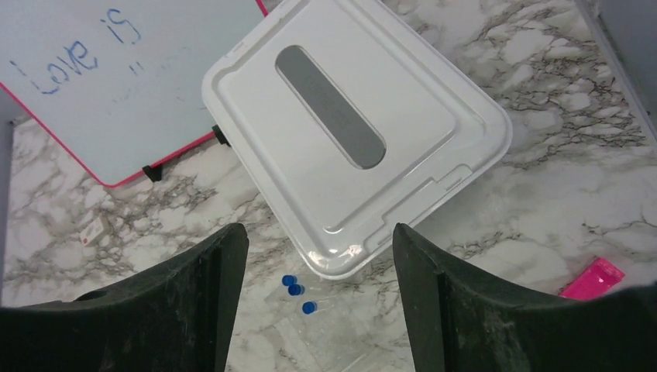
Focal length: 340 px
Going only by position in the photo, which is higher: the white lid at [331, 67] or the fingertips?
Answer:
The white lid at [331, 67].
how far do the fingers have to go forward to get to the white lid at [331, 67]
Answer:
8.8 inches.
